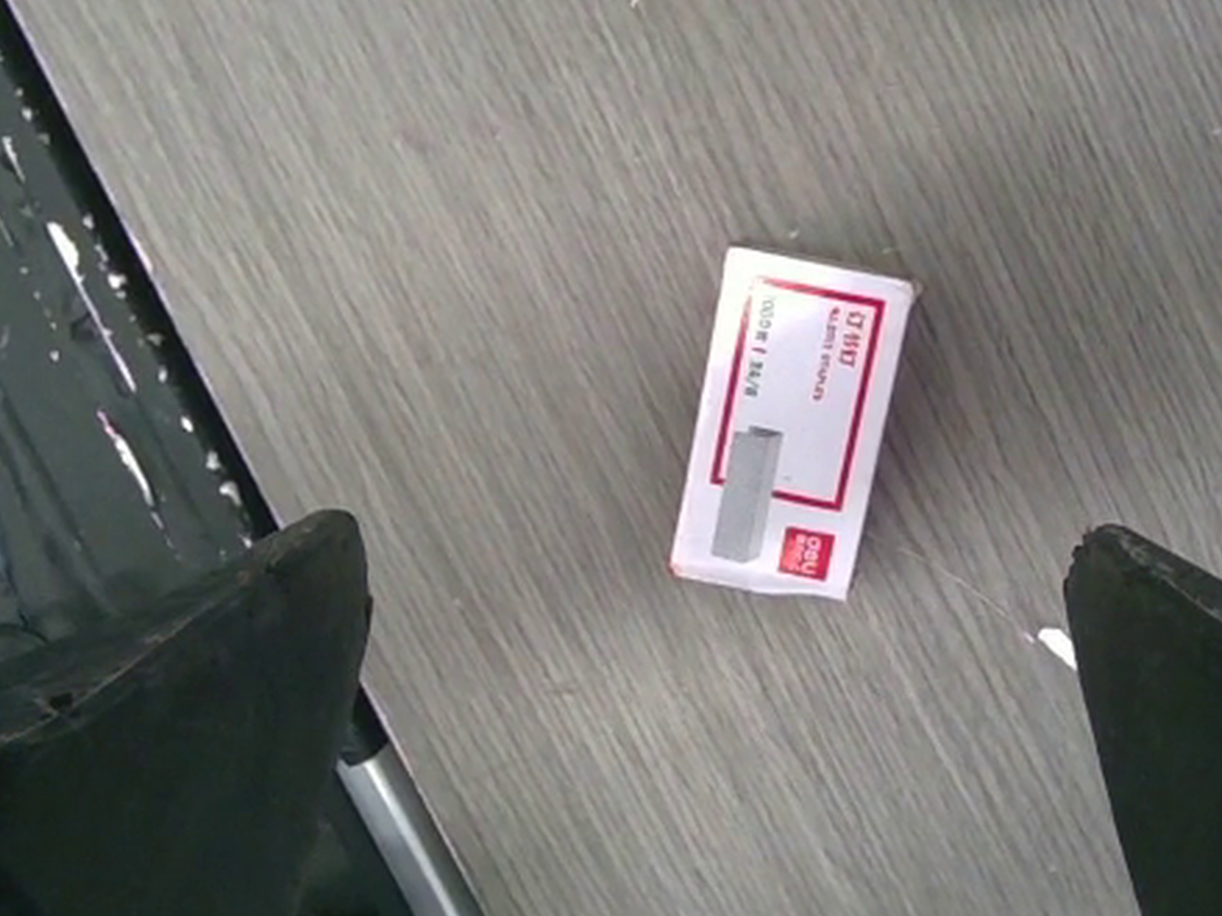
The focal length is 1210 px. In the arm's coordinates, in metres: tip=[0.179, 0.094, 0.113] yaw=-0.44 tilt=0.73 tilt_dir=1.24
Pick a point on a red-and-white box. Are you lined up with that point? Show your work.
Red-and-white box: pixel (814, 318)
Spot straight below the gripper: (762, 429)
Gap right in the image ≈ 0.010 m
Gap up in the image ≈ 0.021 m
Image right, in the arm's axes = (cos(yaw), sin(yaw)) = (cos(-0.44), sin(-0.44)) = (0.905, -0.426)
Image up, in the arm's axes = (-sin(yaw), cos(yaw)) = (0.426, 0.905)
Move = gap right * image right + gap up * image up = 0.010 * (0.905, -0.426) + 0.021 * (0.426, 0.905) = (0.018, 0.015) m
New position = tip + move = (0.179, 0.094) + (0.018, 0.015) = (0.197, 0.109) m
Distance to move = sqrt(0.018^2 + 0.015^2) = 0.023 m
Lined up (within 0.02 m)? 0.023 >= 0.02, so no
